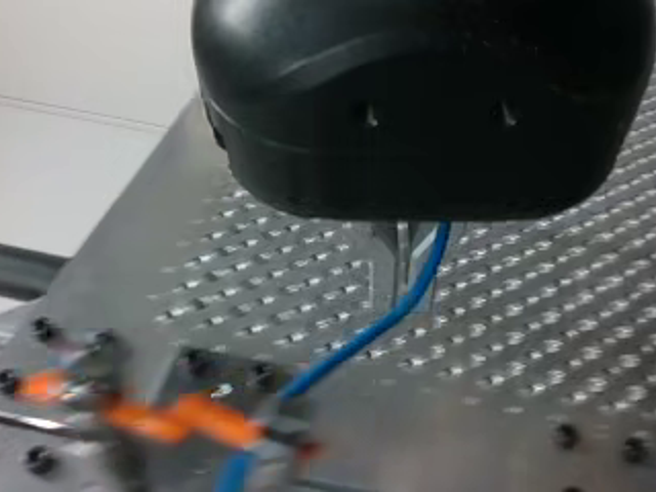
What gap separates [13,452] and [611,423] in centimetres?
25.9

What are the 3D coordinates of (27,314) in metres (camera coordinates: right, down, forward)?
(-0.151, 0.035, 0.321)

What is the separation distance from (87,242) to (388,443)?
192 mm

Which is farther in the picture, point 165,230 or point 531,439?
point 165,230

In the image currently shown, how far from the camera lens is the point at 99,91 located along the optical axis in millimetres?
1627

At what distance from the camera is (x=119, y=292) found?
1.040 feet

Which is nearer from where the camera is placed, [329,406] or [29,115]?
[329,406]

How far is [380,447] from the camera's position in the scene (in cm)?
26.5

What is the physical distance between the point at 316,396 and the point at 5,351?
139 mm

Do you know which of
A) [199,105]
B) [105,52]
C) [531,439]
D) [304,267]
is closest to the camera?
[531,439]

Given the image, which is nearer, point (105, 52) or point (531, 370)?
point (531, 370)

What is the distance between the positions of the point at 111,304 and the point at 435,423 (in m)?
0.166

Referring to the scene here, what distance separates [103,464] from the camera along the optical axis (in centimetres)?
24.7

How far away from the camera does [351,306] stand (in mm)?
325

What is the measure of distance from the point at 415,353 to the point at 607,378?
98 millimetres

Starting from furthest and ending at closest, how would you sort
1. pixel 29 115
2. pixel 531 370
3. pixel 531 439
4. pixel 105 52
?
pixel 29 115
pixel 105 52
pixel 531 370
pixel 531 439

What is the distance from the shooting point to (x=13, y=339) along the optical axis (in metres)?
0.289

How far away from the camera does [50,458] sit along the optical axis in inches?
9.73

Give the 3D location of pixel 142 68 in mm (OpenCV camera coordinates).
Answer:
(-451, -432, 1558)

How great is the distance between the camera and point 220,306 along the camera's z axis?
1.037 feet

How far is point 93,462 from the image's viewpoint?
0.249 metres

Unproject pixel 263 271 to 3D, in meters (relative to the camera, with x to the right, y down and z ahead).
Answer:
(-0.035, 0.014, 0.337)

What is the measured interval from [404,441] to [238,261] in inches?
5.26
